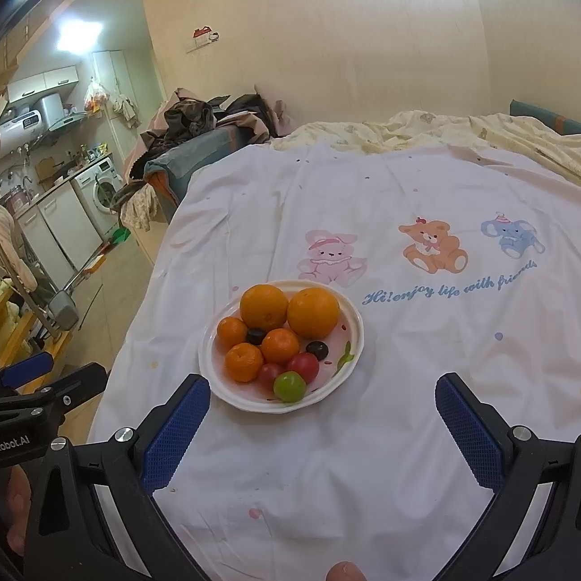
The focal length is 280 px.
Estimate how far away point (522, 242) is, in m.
0.369
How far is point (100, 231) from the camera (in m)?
1.973
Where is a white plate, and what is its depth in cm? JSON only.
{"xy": [249, 396], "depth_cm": 27.4}
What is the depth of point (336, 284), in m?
0.391
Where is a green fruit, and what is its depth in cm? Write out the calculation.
Pixel: (289, 386)
Endpoints: (289, 371), (289, 403)
Size in pixels = 403 - 371 = 32 px
Real size ≈ 3.1 cm
Depth = focal length * real size / size in pixels = 280 * 3.1 / 32 = 27.1 cm
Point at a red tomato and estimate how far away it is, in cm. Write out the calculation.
Pixel: (305, 364)
Endpoints: (292, 357), (317, 374)
Size in pixels = sqrt((317 - 292)^2 + (374 - 357)^2) = 30 px
Real size ≈ 3.2 cm
Depth = focal length * real size / size in pixels = 280 * 3.2 / 30 = 29.9 cm
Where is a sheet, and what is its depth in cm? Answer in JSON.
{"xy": [479, 265], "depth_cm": 36.2}
